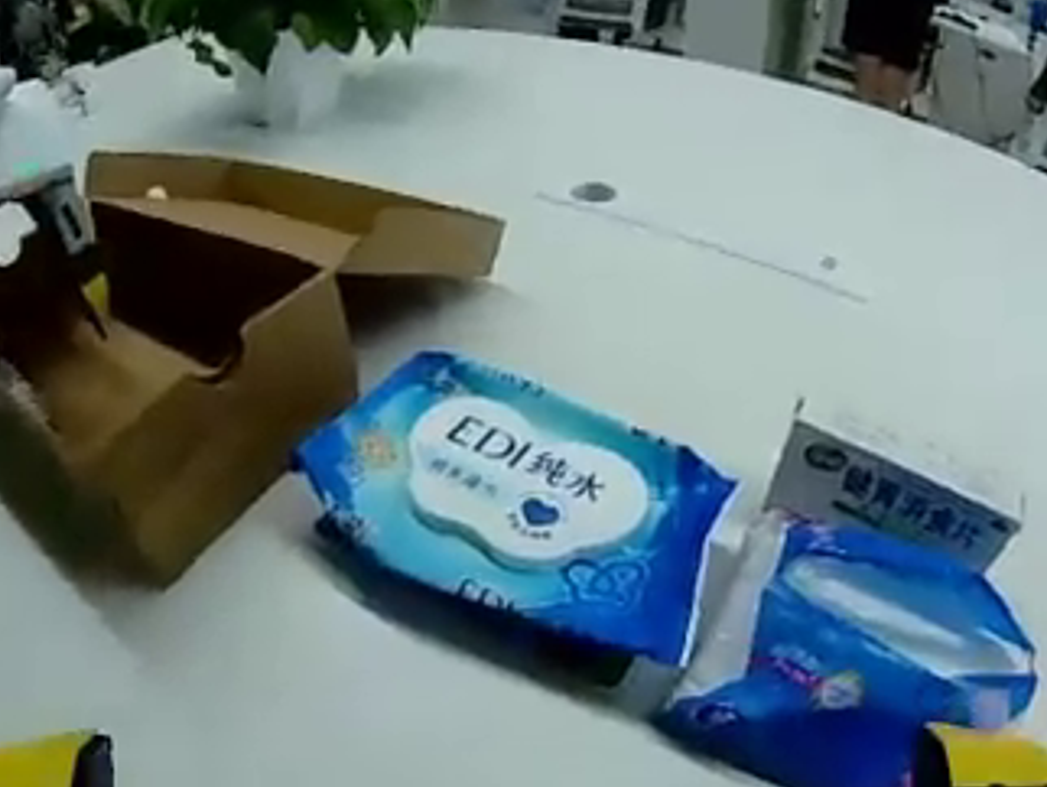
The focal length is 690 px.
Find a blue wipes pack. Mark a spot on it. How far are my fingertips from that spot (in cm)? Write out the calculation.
Where the fingertips would meet: pixel (567, 721), depth ≈ 12.8 cm
Blue wipes pack: pixel (482, 486), depth ≈ 29.0 cm
Ahead = object depth - fingertip depth = 29.0 - 12.8 = 16.2 cm
Right of the fingertips ≈ -2.3 cm
Down from the fingertips ≈ -3.7 cm
Straight-line distance = sqrt(ahead^2 + right^2 + down^2) = sqrt(16.2^2 + (-2.3)^2 + (-3.7)^2) = 16.8 cm
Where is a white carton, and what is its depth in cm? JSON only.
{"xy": [850, 469], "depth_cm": 27.5}
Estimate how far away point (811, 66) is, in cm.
261.4
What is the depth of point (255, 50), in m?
0.607
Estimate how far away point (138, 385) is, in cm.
40.5
